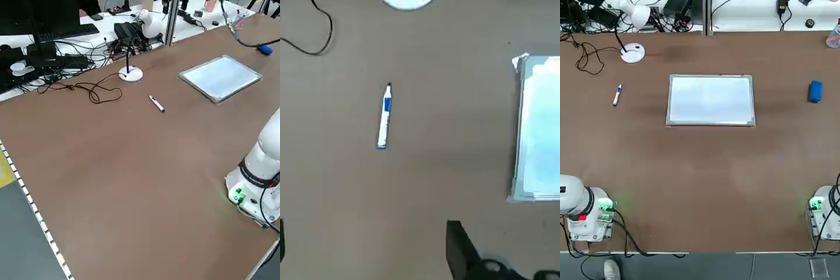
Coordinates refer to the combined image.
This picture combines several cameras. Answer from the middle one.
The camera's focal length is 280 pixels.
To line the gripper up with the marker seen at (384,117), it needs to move 0.7 cm right.
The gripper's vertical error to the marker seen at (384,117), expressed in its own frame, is 3.3 cm up.
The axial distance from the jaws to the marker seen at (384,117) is 42.7 cm.
